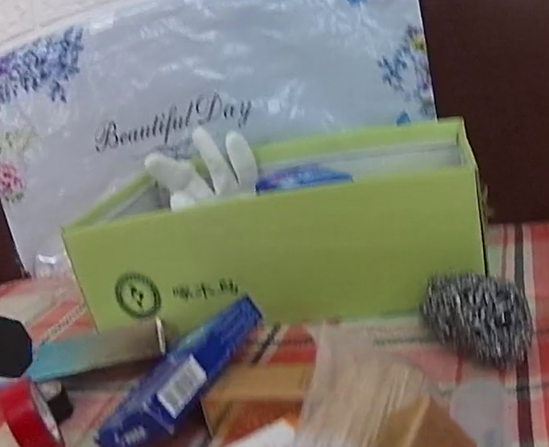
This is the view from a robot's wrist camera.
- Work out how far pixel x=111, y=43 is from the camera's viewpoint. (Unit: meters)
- Roughly 0.544 meters from the viewpoint.
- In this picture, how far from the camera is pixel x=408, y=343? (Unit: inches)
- About 12.9 inches from the camera.
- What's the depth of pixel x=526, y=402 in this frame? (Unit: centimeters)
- About 25.1 centimeters.
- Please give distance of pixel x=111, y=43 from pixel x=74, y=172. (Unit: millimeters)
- That's roughly 137 millimeters.
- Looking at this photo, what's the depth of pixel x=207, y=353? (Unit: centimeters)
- 30.4 centimeters from the camera.
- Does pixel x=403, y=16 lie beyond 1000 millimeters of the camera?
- no
